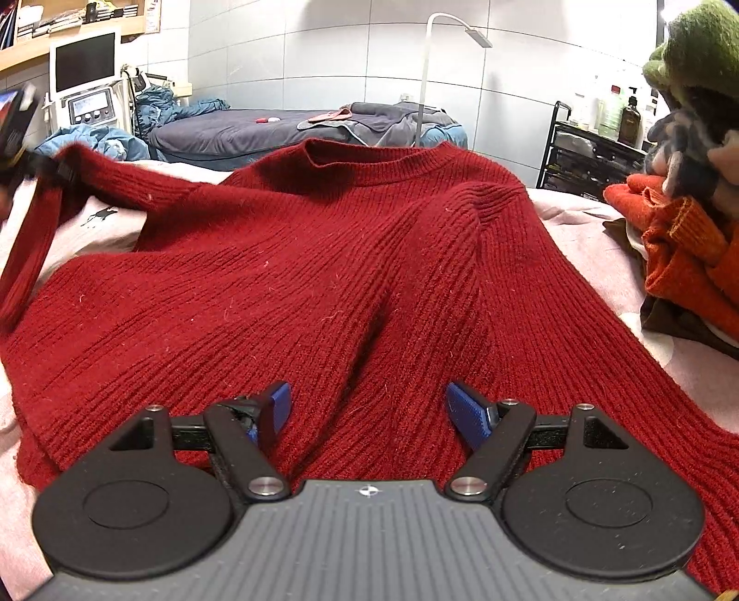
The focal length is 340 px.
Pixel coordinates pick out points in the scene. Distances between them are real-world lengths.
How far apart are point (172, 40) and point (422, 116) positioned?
7.748 feet

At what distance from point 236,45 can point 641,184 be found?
2518 millimetres

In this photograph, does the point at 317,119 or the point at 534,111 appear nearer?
the point at 317,119

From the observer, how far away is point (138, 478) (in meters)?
0.050

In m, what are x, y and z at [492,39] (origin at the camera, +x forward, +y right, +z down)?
(1.113, 0.526, -1.147)

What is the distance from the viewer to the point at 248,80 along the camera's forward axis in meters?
1.834

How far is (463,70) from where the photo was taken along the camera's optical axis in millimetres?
1264

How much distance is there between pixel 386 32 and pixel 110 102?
4.288ft

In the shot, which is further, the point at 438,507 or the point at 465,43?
the point at 465,43

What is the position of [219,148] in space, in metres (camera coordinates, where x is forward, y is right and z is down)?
(1.171, -0.592, -0.606)

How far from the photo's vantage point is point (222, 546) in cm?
4.0

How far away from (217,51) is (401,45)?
146.6cm

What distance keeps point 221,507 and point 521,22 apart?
5.562ft

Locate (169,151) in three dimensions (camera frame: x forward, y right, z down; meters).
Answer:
(1.313, -0.940, -0.711)

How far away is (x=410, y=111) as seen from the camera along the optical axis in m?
0.993

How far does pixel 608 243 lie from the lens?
0.293m

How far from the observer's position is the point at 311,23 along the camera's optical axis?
4.780 feet

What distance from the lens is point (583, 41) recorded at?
90.8 cm

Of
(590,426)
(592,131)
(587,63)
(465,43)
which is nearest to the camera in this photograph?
(590,426)

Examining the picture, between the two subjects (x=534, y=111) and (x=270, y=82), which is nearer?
(x=534, y=111)

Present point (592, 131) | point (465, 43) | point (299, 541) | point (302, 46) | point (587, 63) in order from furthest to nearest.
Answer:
point (302, 46) > point (465, 43) > point (587, 63) > point (592, 131) > point (299, 541)

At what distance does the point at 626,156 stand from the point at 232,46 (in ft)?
7.826

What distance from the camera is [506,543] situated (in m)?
0.041
